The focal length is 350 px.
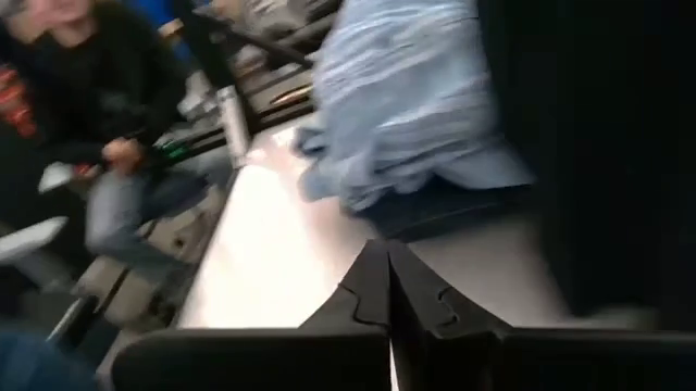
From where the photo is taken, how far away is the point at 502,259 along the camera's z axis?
30.6 cm

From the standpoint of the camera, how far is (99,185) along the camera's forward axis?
1.38 meters

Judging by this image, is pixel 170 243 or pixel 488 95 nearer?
pixel 488 95

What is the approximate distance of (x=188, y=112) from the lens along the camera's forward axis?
1534 mm

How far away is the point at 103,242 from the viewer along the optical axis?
1.29m

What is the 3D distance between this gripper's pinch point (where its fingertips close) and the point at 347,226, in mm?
307

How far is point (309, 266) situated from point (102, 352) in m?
1.01

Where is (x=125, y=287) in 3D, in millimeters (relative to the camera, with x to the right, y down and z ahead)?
(-1340, 534, 2067)

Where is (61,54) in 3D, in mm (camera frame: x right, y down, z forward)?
(-1044, -513, 1251)

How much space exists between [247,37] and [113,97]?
1090 mm

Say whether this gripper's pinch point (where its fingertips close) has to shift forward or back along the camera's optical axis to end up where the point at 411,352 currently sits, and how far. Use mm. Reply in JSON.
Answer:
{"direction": "back", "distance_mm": 36}

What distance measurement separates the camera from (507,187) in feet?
0.98

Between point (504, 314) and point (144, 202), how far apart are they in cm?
152.2

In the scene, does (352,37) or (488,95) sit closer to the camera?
(488,95)

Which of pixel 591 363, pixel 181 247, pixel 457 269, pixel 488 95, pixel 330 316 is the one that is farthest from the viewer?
pixel 181 247

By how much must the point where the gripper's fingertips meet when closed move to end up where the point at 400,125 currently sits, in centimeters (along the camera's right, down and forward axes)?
(2.3, -6.8, 13.4)

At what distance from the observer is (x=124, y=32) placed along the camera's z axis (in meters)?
1.31

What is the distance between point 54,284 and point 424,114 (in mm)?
1423

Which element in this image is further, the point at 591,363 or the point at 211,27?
the point at 211,27

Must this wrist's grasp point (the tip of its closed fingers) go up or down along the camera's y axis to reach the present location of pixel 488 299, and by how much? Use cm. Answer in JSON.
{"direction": "down", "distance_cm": 6.5}

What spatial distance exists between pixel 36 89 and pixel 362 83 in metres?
1.53

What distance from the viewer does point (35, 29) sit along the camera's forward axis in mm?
1194

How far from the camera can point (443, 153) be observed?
0.27m

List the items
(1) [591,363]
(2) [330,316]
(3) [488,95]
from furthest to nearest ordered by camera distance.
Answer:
(3) [488,95]
(2) [330,316]
(1) [591,363]

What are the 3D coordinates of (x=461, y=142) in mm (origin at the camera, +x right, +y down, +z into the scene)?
(79, -39, 253)

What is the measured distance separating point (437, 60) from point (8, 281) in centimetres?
155.1

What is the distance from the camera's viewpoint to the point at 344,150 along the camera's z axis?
0.957ft
